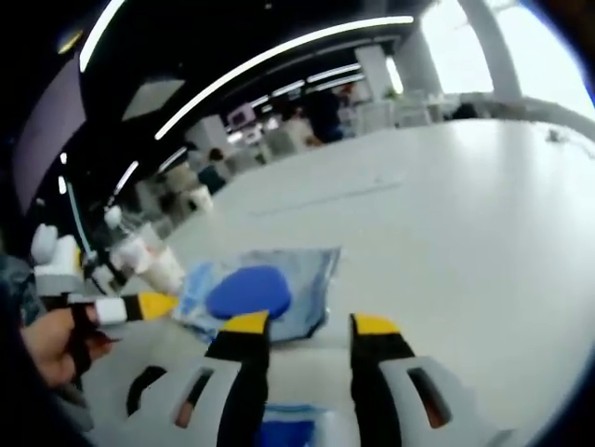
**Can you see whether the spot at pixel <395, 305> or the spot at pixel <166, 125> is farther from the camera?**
The spot at pixel <166, 125> lies farther out.

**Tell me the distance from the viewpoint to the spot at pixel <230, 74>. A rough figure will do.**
274 centimetres.

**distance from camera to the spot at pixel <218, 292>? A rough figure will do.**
21 centimetres, roughly.

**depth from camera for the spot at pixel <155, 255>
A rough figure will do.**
Somewhere near 24 centimetres.

